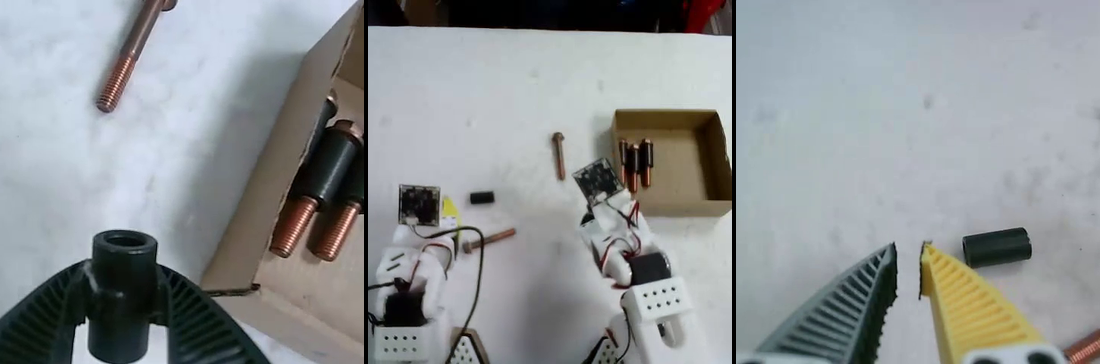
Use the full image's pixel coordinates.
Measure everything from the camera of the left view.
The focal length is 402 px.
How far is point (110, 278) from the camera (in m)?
0.11
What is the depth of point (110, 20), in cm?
19.6
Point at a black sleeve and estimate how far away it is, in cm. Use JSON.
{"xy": [123, 258], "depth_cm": 11.2}
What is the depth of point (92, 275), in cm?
11.9
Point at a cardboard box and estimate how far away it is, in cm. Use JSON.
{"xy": [240, 241], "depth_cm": 15.8}
